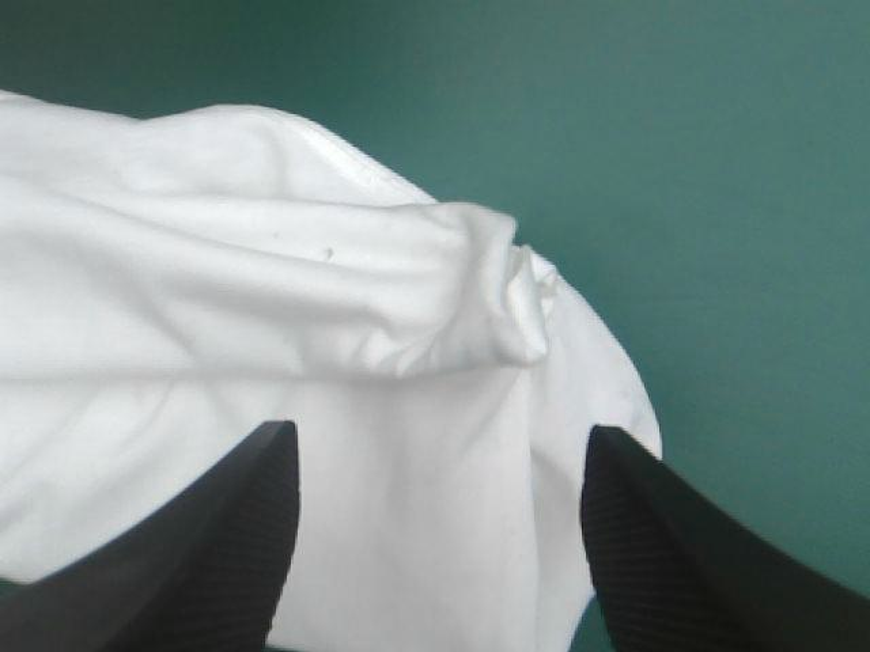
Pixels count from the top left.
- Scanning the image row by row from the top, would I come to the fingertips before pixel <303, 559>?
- Yes.
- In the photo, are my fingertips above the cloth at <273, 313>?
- No.
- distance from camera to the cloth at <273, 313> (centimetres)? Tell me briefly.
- Maybe 18.4 cm.
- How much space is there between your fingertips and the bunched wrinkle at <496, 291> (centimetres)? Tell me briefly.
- roughly 4.8 cm
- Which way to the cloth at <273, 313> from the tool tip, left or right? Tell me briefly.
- Confirmed: left.
